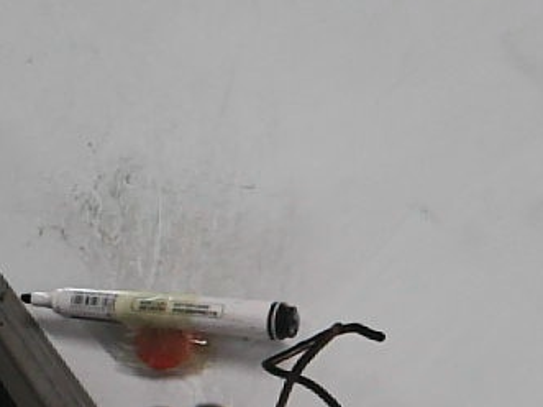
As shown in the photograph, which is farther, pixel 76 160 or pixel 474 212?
pixel 76 160

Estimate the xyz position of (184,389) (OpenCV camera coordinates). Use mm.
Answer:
(-37, 80, 342)

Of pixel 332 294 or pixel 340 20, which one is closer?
pixel 332 294

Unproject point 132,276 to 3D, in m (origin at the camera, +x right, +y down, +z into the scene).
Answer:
(-0.067, 0.035, 0.381)

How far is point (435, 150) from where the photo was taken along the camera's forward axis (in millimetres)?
362

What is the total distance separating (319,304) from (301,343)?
19 mm

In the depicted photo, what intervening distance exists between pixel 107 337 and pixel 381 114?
0.164 metres

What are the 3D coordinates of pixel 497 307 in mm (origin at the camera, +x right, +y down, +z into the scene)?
(86, 40, 318)

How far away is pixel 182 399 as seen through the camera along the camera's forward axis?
1.113 feet

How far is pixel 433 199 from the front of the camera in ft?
1.149

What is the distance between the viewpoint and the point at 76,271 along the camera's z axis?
392 mm

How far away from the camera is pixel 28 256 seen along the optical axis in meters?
0.406

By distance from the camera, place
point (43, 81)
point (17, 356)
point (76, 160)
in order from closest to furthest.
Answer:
point (17, 356)
point (76, 160)
point (43, 81)

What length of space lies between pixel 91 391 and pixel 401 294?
14.4 cm

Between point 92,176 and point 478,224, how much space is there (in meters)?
0.198

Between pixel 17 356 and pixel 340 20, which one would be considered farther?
pixel 340 20

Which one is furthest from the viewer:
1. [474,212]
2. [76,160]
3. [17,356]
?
[76,160]

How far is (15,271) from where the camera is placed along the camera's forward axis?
403 mm

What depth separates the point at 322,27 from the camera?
420 millimetres

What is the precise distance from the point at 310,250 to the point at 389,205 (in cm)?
3.9

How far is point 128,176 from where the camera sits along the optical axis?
413 mm

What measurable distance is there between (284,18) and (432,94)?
0.098 m

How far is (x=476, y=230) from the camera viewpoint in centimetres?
33.7
